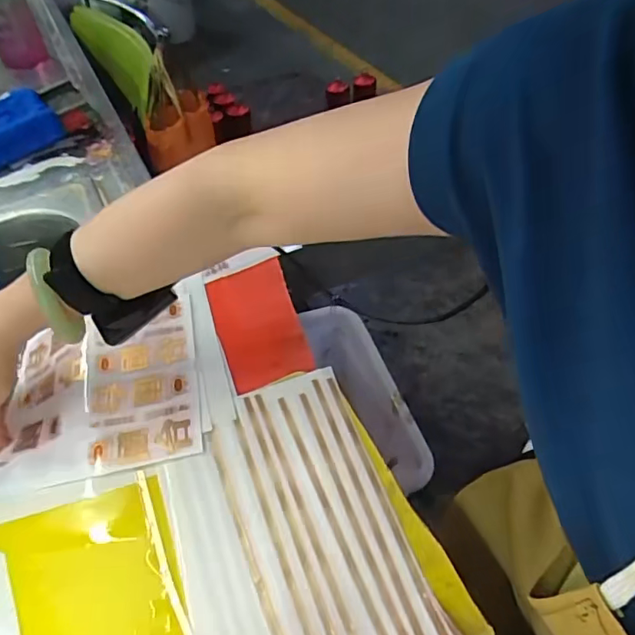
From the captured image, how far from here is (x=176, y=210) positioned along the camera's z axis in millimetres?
330

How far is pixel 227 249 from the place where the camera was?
1.187 feet

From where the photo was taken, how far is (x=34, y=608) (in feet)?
1.139

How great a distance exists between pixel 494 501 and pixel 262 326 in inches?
10.77

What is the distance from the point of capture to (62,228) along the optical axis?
688 millimetres

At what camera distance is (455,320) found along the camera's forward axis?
1.296 metres

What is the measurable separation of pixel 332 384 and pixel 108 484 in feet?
0.661

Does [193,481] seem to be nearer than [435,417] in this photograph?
Yes

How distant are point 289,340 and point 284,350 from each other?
1.4 cm

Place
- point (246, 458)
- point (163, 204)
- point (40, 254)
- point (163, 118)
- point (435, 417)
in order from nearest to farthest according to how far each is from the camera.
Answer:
point (163, 204), point (40, 254), point (246, 458), point (163, 118), point (435, 417)

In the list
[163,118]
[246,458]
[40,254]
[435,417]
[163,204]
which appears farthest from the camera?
[435,417]

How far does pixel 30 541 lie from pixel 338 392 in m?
0.266

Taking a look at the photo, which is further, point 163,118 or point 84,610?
point 163,118

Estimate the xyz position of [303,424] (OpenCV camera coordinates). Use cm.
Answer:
(-1.2, 9.1, 43.3)

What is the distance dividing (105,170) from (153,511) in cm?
53.9

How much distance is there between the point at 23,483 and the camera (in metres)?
0.414

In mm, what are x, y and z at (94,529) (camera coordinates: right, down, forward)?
(-168, 160, 380)

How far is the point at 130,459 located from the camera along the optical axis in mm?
414

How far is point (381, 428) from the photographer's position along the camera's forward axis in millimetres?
1020

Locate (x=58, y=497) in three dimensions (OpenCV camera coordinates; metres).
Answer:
(-0.205, 0.143, 0.397)

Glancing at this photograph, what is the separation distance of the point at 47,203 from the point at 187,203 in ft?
1.551

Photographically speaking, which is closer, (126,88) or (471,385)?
(126,88)

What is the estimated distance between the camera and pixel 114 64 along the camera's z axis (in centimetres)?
106.9
